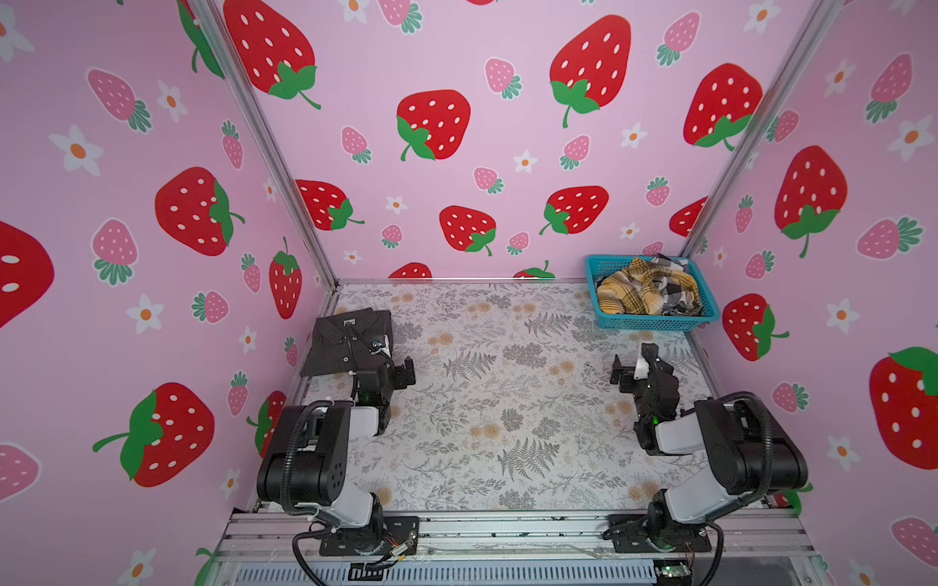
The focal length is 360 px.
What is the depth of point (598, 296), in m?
1.053
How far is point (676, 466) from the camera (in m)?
0.847
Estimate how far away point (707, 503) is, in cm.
55.8
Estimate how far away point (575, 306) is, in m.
1.165
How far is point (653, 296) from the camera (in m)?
1.057
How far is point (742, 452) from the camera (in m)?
0.474
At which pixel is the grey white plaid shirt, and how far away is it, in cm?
(676, 300), 101.5 cm
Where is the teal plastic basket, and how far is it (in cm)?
(610, 322), 105.5 cm
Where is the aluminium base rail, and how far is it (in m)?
(759, 547), 0.744 m
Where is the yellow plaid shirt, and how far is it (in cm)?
(631, 290), 105.6 cm
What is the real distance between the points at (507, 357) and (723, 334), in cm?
61.0
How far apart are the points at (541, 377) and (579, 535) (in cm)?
38.1
